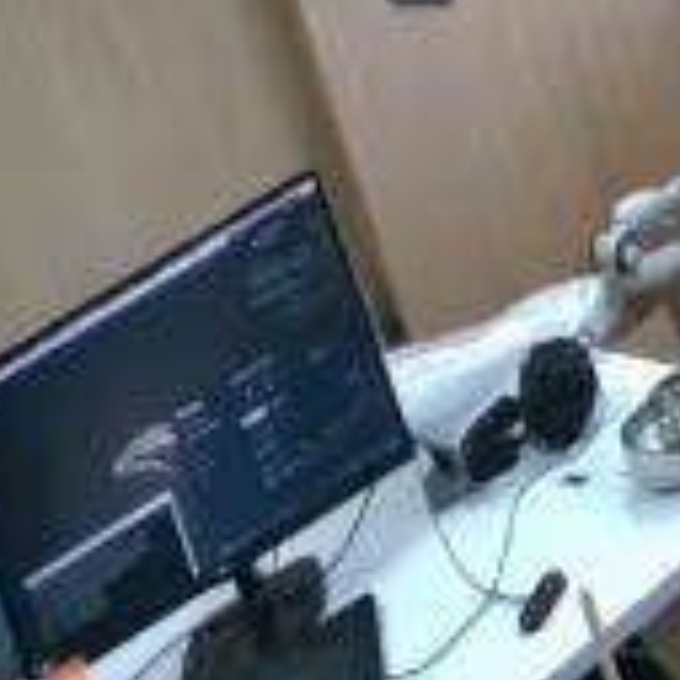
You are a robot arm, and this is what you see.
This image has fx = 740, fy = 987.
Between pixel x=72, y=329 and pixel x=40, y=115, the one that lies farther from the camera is pixel x=40, y=115.
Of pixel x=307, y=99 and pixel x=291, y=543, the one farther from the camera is pixel x=307, y=99.
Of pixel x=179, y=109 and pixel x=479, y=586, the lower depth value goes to pixel x=479, y=586.
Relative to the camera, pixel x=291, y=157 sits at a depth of 2.7 m.
